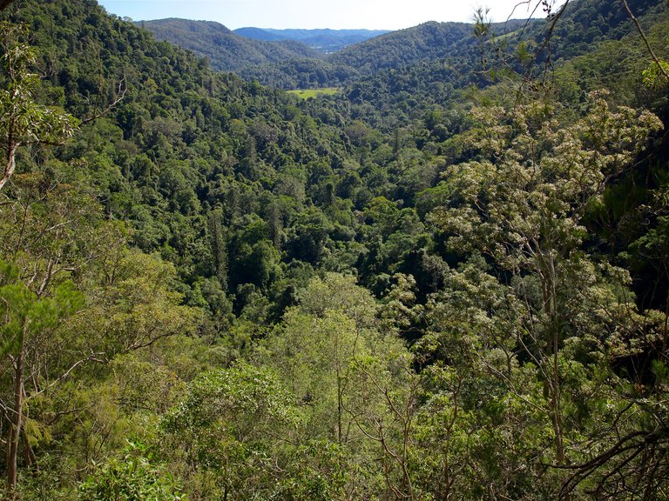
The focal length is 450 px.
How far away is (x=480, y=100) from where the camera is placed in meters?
4.11

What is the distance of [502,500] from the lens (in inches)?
197

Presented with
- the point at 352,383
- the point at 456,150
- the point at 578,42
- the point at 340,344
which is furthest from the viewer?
the point at 578,42

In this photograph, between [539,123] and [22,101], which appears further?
[539,123]

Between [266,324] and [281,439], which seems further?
[266,324]

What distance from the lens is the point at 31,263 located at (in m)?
8.60

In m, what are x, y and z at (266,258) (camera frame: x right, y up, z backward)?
(-6.77, -0.82, -44.97)

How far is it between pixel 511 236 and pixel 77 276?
41.1ft

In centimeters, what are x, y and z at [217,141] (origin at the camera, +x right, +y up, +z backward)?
(-1685, 1568, -6433)

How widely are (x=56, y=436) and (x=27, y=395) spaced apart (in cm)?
149

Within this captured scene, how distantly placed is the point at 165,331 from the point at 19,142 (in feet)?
32.0

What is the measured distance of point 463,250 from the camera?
7789 millimetres

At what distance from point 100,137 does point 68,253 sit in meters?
42.5

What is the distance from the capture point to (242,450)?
6.24 meters

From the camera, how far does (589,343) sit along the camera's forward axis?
7.83 meters

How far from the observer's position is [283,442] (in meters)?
8.28

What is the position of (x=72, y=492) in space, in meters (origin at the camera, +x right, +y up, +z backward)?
(-3.87, -3.59, -6.55)

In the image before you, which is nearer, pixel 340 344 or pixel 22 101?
pixel 22 101

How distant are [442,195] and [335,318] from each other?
2558 centimetres

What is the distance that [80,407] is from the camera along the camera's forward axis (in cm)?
987

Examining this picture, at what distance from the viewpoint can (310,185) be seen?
64909 millimetres

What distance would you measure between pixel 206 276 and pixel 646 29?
43.1 meters

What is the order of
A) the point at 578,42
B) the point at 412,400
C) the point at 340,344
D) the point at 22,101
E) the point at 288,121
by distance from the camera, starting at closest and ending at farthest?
the point at 22,101
the point at 412,400
the point at 340,344
the point at 578,42
the point at 288,121
